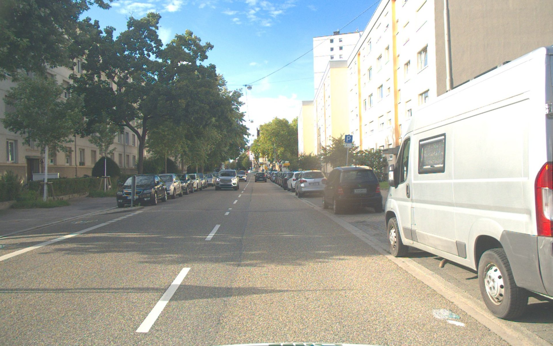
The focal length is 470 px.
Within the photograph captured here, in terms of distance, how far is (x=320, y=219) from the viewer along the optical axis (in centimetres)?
1444

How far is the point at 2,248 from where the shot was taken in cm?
966

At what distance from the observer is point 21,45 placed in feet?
33.5

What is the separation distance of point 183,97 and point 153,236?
2438 centimetres

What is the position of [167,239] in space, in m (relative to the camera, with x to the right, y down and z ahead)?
(-2.53, 1.48, 10.41)

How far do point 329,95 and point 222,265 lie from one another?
6226 centimetres

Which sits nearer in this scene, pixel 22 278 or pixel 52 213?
pixel 22 278

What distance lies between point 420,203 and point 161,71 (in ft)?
106

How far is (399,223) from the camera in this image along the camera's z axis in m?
8.02

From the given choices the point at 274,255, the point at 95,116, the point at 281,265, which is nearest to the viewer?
the point at 281,265

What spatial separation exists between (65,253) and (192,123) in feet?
102

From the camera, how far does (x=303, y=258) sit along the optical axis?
8203 millimetres

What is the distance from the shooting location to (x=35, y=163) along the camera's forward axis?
38.4 m

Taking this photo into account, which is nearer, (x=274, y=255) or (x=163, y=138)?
(x=274, y=255)

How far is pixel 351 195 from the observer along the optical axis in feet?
51.4

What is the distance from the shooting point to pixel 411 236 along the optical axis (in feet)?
24.1

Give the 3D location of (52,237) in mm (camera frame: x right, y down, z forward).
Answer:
(-5490, 1531, 11181)

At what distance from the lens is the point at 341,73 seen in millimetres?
65865

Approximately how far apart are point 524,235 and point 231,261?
495 centimetres

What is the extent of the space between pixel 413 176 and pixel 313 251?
2.72 m

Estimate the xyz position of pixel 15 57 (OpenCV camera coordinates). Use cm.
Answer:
(-680, -274, 1189)

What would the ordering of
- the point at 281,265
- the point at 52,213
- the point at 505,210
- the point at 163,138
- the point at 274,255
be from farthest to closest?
the point at 163,138, the point at 52,213, the point at 274,255, the point at 281,265, the point at 505,210

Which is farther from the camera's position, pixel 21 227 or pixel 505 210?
pixel 21 227
